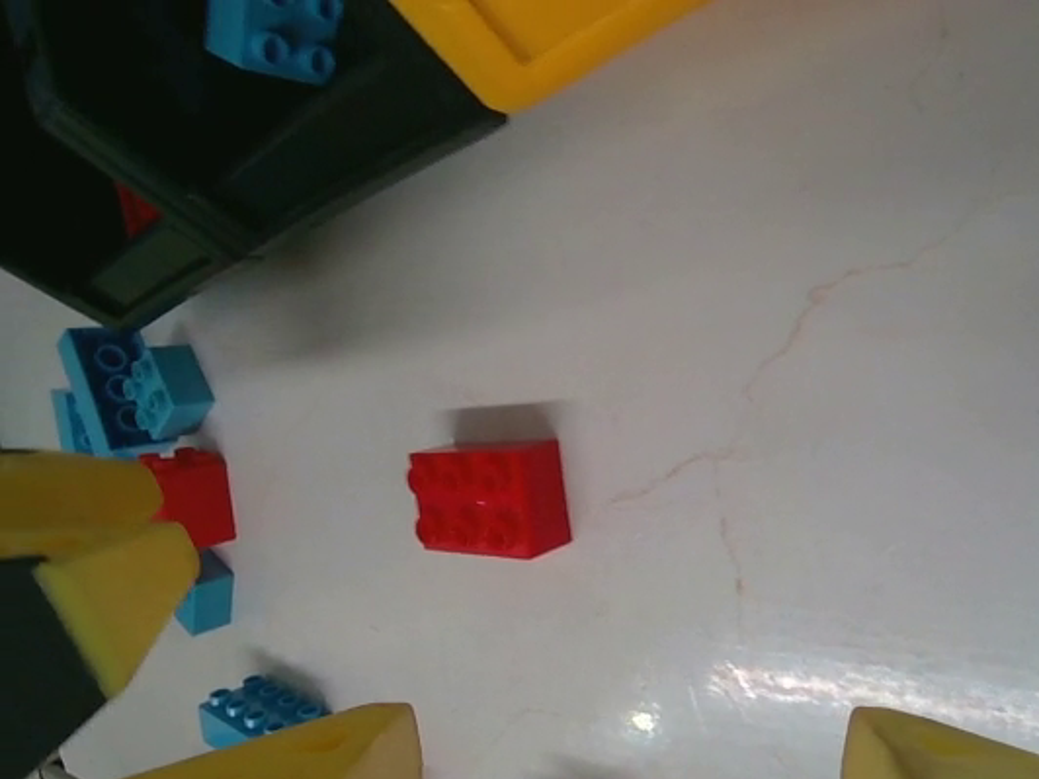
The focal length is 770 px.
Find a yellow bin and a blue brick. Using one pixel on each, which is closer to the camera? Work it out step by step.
Yellow bin: at (528, 38), depth ≈ 16.0 cm
Blue brick: at (276, 30), depth ≈ 23.1 cm
Compare the depths: 16.0 < 23.1
Answer: yellow bin
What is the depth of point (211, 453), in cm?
36.1
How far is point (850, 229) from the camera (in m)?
0.165
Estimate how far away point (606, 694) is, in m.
0.237
